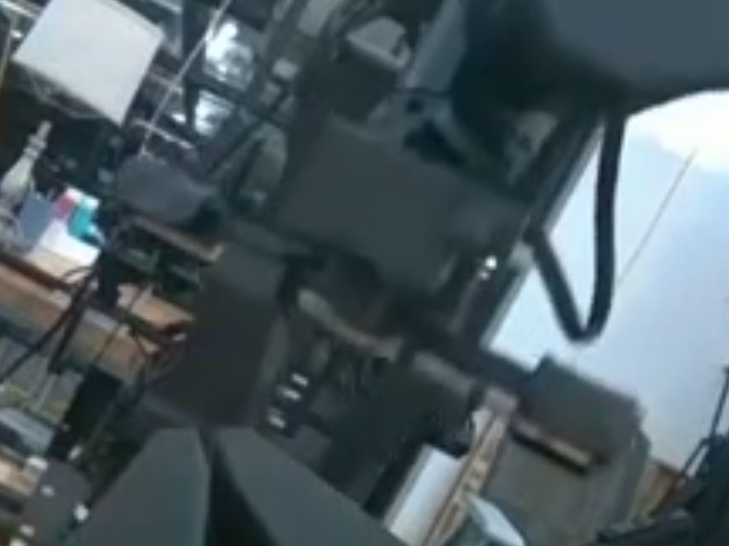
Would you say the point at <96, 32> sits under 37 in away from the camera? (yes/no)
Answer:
No.
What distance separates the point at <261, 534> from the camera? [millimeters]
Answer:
84
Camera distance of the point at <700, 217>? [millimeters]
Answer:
3977
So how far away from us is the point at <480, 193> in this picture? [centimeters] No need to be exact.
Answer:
32
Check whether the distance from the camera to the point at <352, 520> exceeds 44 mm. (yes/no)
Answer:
Yes.
